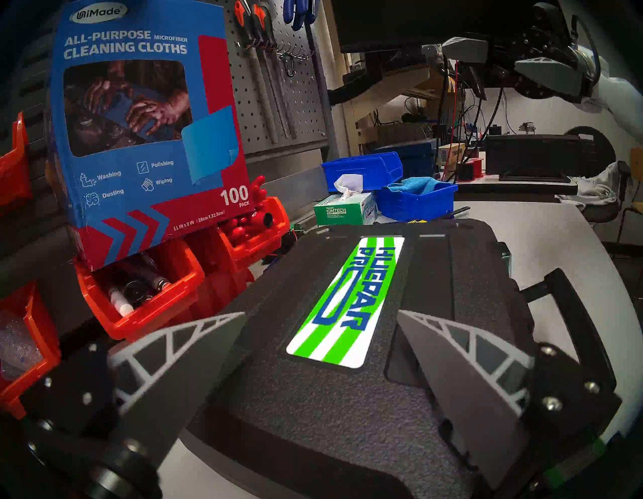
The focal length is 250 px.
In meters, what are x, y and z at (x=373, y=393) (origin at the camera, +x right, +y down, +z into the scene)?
(0.021, 0.057, 0.093)

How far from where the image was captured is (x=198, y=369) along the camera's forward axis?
77 mm

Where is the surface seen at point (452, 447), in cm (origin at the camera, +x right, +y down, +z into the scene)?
(4.2, 6.2, 6.5)

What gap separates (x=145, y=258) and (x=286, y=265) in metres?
0.17

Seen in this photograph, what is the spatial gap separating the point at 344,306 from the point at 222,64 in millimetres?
274

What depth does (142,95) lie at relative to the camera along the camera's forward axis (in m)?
0.17

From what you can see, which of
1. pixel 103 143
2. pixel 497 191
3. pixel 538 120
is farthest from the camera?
pixel 538 120

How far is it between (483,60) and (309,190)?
447 mm

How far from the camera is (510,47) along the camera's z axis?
7.90 inches

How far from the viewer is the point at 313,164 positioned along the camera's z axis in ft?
2.57

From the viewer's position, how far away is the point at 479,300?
127 millimetres

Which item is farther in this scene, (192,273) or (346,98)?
(346,98)

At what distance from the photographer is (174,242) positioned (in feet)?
0.77

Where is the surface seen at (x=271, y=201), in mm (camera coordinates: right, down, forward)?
(-69, -69, 339)

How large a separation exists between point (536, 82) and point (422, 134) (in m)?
1.01

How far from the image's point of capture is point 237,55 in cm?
43.9

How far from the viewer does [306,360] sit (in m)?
0.11

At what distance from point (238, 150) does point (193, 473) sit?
1.036ft

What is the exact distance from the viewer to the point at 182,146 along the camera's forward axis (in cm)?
21.3

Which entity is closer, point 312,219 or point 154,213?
point 154,213

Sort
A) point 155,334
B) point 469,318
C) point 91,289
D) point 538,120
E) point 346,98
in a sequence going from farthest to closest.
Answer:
point 538,120 > point 346,98 > point 91,289 > point 469,318 > point 155,334

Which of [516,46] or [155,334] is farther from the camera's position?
[516,46]

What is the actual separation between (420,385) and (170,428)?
90 millimetres
